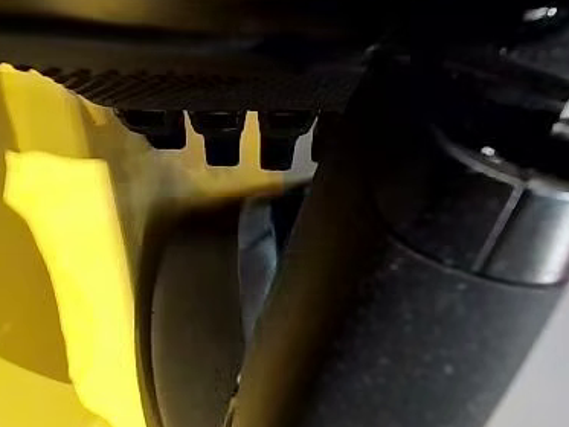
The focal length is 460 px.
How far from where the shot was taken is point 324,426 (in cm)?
6.8

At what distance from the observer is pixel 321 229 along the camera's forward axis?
6.3cm

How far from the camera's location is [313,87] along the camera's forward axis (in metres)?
0.071

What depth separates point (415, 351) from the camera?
63 mm

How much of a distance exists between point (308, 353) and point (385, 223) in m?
0.022

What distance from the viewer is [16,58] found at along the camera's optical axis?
0.208 ft

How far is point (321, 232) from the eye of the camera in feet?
0.206

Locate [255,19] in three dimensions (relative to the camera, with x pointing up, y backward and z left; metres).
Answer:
(0.023, -0.052, 0.003)

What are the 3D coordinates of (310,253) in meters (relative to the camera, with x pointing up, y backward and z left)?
(-0.006, -0.064, -0.004)

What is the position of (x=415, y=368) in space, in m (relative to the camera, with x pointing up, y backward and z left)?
(-0.021, -0.064, -0.018)

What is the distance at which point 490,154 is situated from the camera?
5.5 centimetres

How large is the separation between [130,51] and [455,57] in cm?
4.1

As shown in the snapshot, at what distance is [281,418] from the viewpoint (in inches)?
2.74

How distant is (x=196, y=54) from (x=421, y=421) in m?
0.059

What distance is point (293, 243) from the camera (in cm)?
6.8

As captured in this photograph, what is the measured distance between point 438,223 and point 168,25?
4.0cm

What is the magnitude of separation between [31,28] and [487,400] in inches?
3.09

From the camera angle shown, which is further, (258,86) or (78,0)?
(258,86)
